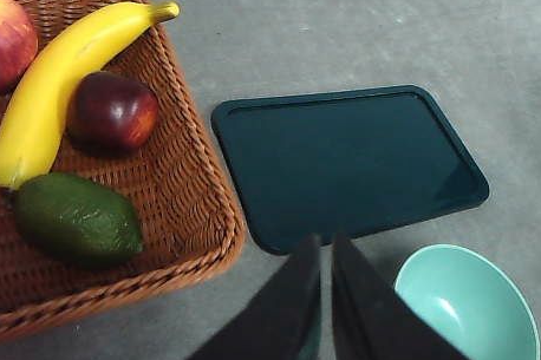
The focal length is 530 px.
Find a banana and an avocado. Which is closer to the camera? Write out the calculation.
Banana: pixel (27, 142), depth ≈ 38.0 cm
Avocado: pixel (72, 216), depth ≈ 34.4 cm
Compare the depths: 34.4 < 38.0
Closer to the camera: avocado
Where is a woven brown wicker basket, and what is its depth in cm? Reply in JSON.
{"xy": [4, 290], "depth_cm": 34.7}
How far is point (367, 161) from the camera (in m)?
0.538
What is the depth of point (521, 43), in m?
0.805
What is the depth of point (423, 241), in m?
0.503
